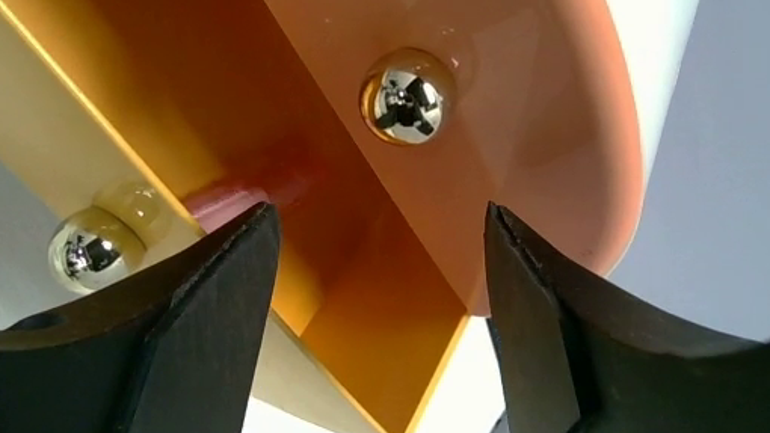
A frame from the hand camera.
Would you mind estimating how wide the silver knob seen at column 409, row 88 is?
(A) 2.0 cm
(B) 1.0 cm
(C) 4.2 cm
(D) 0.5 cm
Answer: (A)
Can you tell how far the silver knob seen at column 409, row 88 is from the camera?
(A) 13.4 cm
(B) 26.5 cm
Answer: (A)
